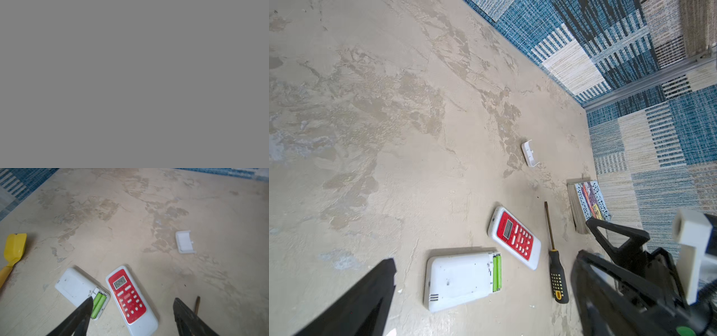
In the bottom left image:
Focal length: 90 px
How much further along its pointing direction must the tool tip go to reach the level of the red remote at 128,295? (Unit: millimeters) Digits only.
72

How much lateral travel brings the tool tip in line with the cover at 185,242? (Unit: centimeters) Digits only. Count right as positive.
13.2

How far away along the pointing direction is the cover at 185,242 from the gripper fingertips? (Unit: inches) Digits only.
6.1

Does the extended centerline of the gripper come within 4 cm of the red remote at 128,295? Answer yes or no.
no

